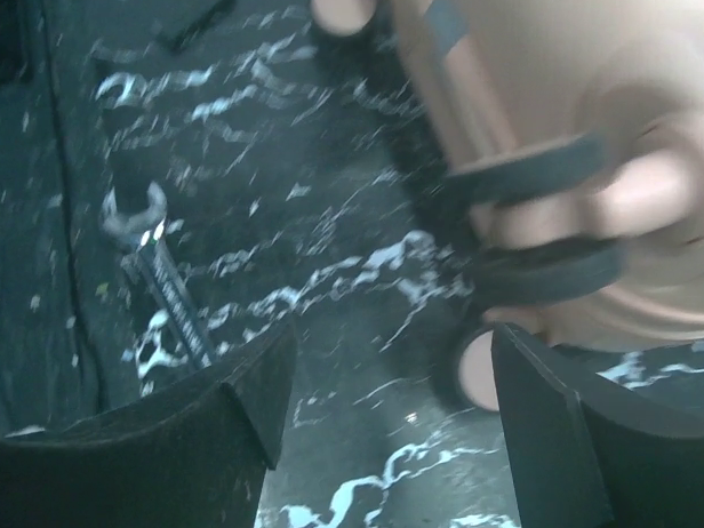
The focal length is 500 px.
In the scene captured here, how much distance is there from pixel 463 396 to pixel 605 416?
0.858 ft

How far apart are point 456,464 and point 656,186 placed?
0.23m

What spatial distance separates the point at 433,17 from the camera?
26.4cm

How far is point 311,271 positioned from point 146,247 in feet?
0.38

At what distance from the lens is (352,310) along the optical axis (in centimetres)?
34.6

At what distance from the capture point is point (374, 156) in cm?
38.8

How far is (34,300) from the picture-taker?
359mm

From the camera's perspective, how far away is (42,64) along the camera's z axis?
427mm

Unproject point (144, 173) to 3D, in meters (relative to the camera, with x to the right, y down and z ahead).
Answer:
(-0.155, -0.068, 0.388)

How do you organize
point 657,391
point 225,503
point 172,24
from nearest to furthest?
1. point 225,503
2. point 657,391
3. point 172,24

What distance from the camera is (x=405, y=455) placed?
312 mm

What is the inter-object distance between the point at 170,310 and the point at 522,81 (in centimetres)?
26.6

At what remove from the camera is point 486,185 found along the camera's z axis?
154 millimetres

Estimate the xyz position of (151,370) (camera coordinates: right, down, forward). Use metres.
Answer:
(-0.131, 0.070, 0.337)

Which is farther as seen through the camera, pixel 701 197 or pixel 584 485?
pixel 701 197

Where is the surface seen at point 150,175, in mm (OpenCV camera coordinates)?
(-150, -66, 387)

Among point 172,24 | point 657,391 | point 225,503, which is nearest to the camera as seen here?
point 225,503

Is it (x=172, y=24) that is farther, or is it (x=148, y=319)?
(x=172, y=24)

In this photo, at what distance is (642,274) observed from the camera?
0.18m

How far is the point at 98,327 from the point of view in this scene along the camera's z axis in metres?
0.35

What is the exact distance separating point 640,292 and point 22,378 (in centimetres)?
36.8

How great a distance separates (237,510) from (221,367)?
28 millimetres

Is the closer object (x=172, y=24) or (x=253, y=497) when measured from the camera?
(x=253, y=497)
